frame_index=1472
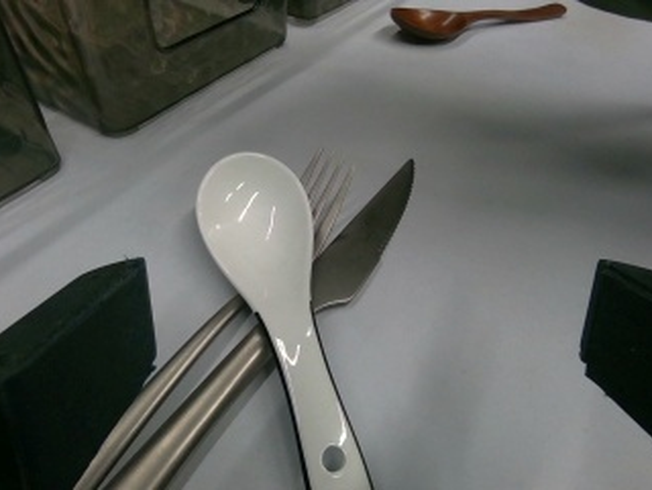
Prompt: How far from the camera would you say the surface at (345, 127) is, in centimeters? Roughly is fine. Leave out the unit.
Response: 24

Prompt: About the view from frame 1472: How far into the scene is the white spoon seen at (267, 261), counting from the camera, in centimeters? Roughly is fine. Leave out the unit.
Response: 16

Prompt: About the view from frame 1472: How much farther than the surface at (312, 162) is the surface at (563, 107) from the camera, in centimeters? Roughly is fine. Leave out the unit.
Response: 6

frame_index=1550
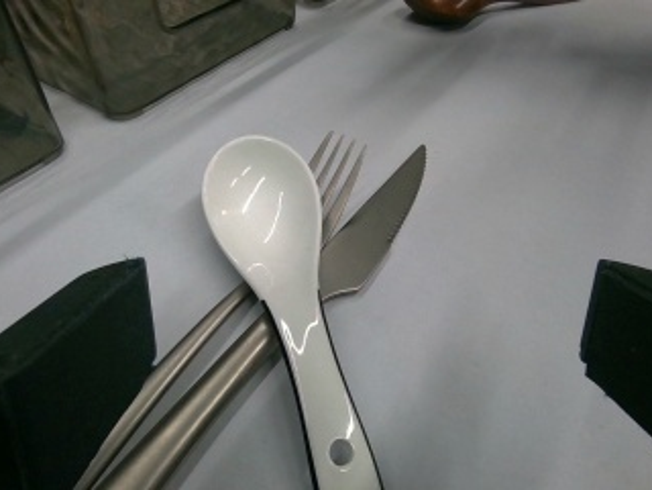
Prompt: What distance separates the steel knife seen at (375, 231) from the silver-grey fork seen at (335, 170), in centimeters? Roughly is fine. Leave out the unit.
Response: 4

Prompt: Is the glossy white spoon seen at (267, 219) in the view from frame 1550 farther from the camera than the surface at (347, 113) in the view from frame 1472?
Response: no

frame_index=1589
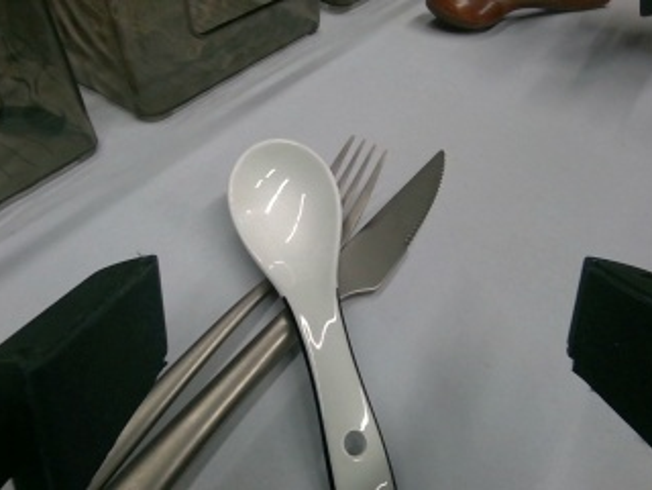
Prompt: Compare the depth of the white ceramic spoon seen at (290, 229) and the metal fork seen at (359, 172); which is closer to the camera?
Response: white ceramic spoon

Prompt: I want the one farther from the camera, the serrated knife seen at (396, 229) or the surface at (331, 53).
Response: surface at (331, 53)

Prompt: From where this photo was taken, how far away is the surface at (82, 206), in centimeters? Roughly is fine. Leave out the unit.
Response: 18

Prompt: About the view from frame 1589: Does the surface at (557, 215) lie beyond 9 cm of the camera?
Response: yes

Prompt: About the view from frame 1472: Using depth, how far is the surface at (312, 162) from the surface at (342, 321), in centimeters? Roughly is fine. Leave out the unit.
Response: 9

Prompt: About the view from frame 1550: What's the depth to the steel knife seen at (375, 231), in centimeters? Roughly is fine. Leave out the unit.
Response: 18

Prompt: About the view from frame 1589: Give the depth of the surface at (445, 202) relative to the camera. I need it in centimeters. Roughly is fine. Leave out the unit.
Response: 20

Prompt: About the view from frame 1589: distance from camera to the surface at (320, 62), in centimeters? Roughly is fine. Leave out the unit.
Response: 27

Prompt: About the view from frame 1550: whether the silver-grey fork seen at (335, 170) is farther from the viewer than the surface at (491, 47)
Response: no

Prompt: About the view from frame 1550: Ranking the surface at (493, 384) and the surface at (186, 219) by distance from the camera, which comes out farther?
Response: surface at (186, 219)

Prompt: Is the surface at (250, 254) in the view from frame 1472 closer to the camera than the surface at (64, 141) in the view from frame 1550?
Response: yes

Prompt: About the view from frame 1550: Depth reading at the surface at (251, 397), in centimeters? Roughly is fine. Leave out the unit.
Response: 13

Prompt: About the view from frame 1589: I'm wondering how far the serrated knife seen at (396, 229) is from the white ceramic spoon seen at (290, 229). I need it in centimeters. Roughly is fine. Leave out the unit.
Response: 5

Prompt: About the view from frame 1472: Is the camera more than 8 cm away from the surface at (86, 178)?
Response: yes

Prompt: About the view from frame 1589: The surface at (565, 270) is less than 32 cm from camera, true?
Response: yes

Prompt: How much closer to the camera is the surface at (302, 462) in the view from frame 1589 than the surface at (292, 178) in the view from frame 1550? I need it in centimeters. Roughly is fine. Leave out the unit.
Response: 4

